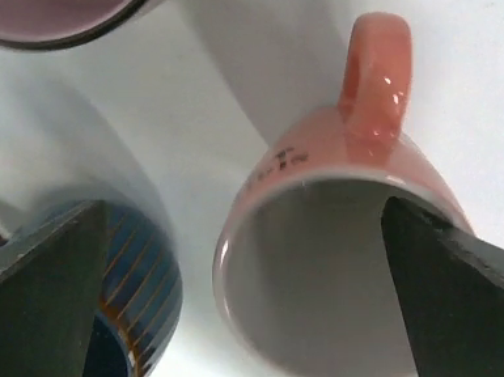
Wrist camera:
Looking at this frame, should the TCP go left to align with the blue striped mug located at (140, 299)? Yes.
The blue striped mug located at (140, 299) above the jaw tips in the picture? No.
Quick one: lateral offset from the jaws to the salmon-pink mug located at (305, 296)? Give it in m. Right by 0.020 m.
